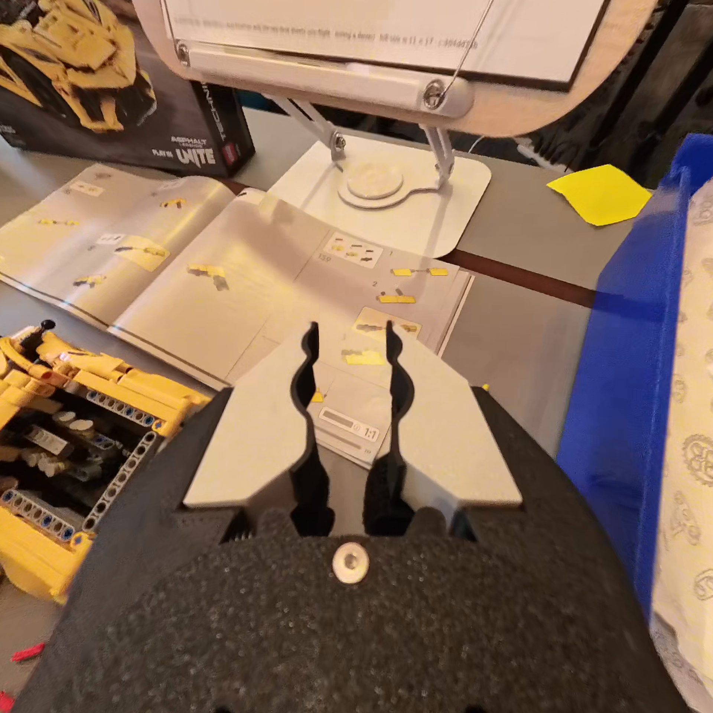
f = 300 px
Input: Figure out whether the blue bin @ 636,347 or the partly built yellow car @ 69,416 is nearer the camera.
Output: the blue bin
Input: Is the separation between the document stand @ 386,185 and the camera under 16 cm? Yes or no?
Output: no
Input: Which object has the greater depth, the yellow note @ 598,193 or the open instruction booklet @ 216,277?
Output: the yellow note
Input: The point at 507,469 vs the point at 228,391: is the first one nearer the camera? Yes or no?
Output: yes
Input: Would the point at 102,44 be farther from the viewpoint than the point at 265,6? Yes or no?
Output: yes
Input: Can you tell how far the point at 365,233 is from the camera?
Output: 30.4 cm
